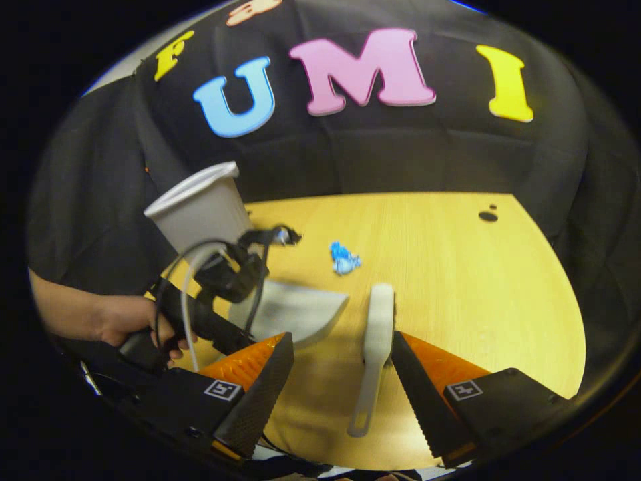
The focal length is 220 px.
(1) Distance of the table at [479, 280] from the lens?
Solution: 29.7 centimeters.
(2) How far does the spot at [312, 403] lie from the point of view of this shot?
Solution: 21.0 centimeters.
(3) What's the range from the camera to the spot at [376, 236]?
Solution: 48.9 centimeters.
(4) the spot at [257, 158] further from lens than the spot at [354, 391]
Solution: Yes.
